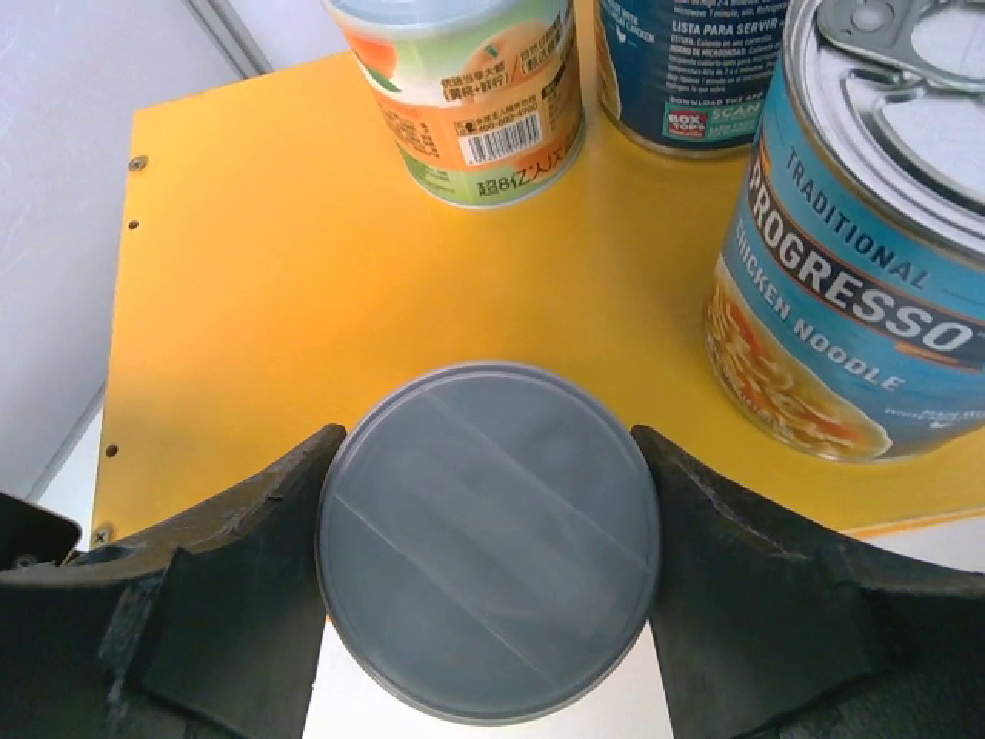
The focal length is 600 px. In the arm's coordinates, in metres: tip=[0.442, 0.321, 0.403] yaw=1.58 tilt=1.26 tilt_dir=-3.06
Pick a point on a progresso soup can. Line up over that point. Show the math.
Progresso soup can: at (862, 308)
Where the gripper would land: (490, 437)
Offset right in the picture ≈ 0.075 m
Offset up in the picture ≈ 0.010 m
Picture right, in the arm's axes = (cos(yaw), sin(yaw)) = (cos(1.58), sin(1.58)) = (-0.009, 1.000)
Picture up, in the arm's axes = (-sin(yaw), cos(yaw)) = (-1.000, -0.009)
Move = offset right × picture right + offset up × picture up = 0.075 × (-0.009, 1.000) + 0.010 × (-1.000, -0.009) = (-0.011, 0.075) m
Target = tip + move = (0.442, 0.321) + (-0.011, 0.075) = (0.431, 0.396) m
Distance to move = √((-0.011)² + 0.075²) = 0.076 m
Already lined up (within 0.02 m)? 0.076 ≥ 0.02, so no
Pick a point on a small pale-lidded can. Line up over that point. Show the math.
Small pale-lidded can: at (490, 539)
Where the gripper would land: (490, 437)
Offset right in the picture ≈ 0.007 m
Offset up in the picture ≈ -0.027 m
Picture right, in the arm's axes = (cos(yaw), sin(yaw)) = (cos(1.58), sin(1.58)) = (-0.009, 1.000)
Picture up, in the arm's axes = (-sin(yaw), cos(yaw)) = (-1.000, -0.009)
Move = offset right × picture right + offset up × picture up = 0.007 × (-0.009, 1.000) + (-0.027) × (-1.000, -0.009) = (0.027, 0.007) m
Target = tip + move = (0.442, 0.321) + (0.027, 0.007) = (0.469, 0.328) m
Distance to move = √(0.027² + 0.007²) = 0.028 m
Already lined up (within 0.02 m)? 0.028 ≥ 0.02, so no
